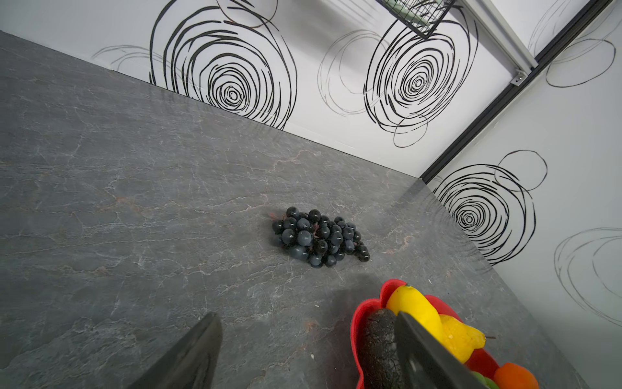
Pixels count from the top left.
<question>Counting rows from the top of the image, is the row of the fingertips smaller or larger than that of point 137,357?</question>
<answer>Smaller.</answer>
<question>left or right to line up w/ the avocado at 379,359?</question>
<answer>Right.</answer>
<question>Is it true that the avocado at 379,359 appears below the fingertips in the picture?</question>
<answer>Yes.</answer>
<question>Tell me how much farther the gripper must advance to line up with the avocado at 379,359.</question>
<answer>Around 6.2 centimetres.</answer>
